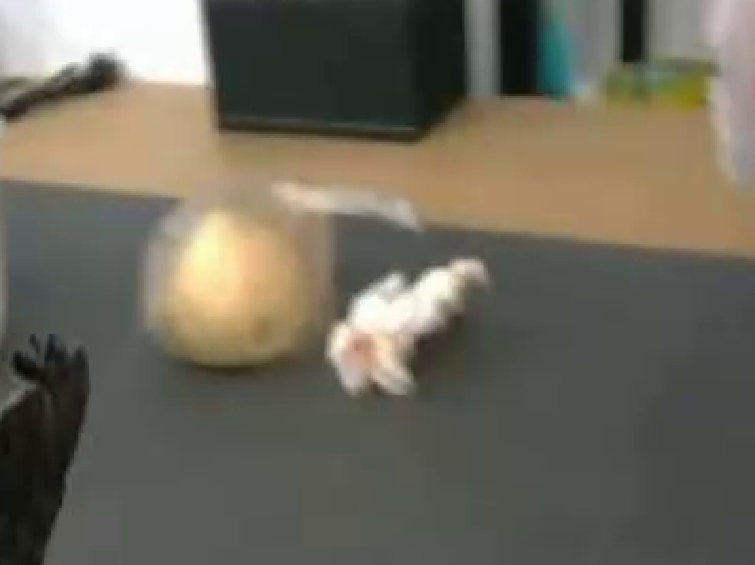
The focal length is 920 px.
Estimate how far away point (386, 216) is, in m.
0.593
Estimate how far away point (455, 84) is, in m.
0.765
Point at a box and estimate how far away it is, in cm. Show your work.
Pixel: (337, 51)
Opposite edges: (209, 55), (464, 44)
Span in pixels = √((464 − 209)² + (55 − 44)²) = 255 px
True span ≈ 21.7 cm
Depth = focal length × true span ÷ span in pixels = 920 × 21.7 ÷ 255 = 78.3 cm
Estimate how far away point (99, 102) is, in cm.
84.0
